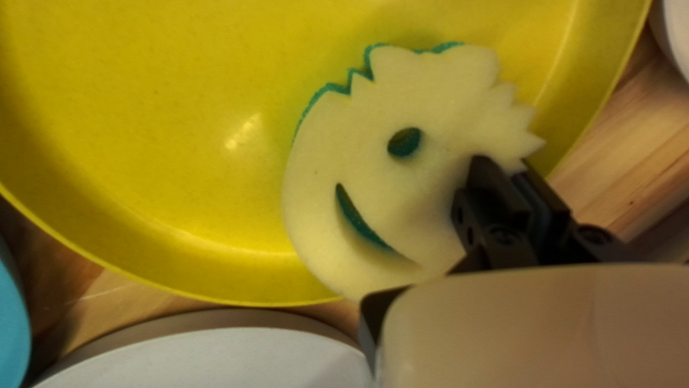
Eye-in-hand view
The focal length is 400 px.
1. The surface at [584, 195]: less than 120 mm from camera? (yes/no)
No.
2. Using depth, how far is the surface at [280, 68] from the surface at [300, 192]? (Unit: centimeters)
It's about 5.0 cm.
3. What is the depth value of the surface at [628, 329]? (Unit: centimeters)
Roughly 6.8 cm from the viewpoint.
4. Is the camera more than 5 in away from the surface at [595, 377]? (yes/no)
No.
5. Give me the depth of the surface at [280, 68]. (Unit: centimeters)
Close to 15.7 cm.
